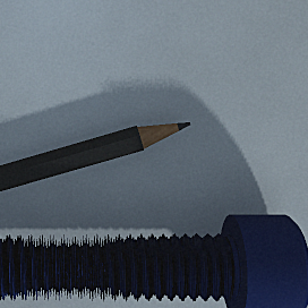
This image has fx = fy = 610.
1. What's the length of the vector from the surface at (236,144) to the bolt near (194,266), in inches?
Somewhere around 1.6 inches.
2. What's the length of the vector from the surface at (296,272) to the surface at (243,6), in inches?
Somewhere around 3.0 inches.
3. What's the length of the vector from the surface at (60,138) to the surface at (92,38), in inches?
Somewhere around 1.3 inches.
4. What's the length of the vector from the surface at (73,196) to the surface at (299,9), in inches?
Somewhere around 3.4 inches.
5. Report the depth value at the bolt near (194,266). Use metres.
The depth is 0.181 metres.
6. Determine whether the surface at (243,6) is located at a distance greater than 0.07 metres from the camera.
Yes.
